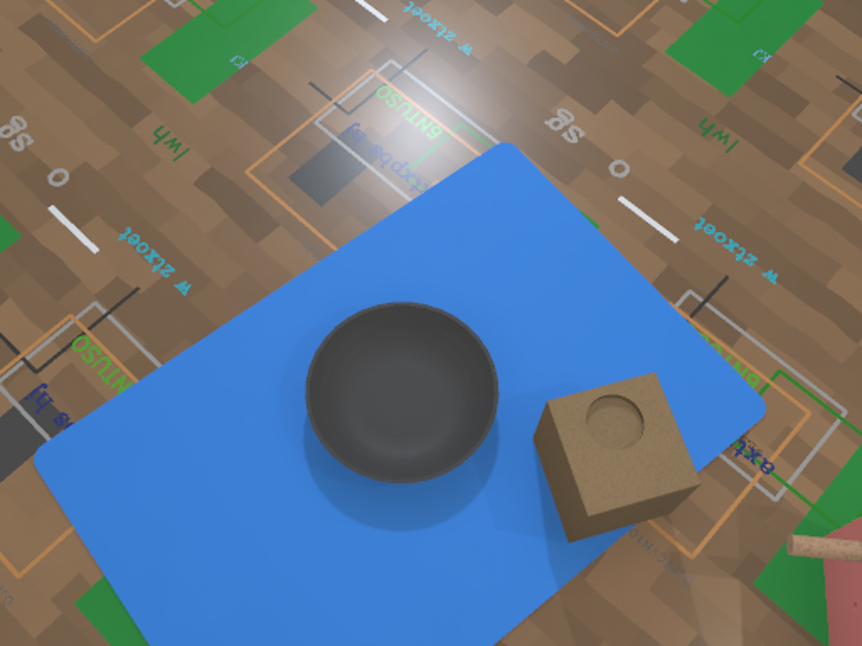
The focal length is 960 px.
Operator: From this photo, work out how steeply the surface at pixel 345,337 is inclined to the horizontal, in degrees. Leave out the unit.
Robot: 46
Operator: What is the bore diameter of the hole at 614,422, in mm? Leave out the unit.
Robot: 37
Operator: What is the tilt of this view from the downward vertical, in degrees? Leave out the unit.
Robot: 25
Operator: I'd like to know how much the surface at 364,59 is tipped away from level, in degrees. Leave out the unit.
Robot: 0
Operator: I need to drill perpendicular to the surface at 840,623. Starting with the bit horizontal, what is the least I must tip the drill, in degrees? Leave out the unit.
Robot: 0
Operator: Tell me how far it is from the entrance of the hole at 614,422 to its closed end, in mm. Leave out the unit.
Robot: 6
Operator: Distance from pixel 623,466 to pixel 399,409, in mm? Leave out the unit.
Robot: 170
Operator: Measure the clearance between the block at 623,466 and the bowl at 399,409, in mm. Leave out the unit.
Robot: 29
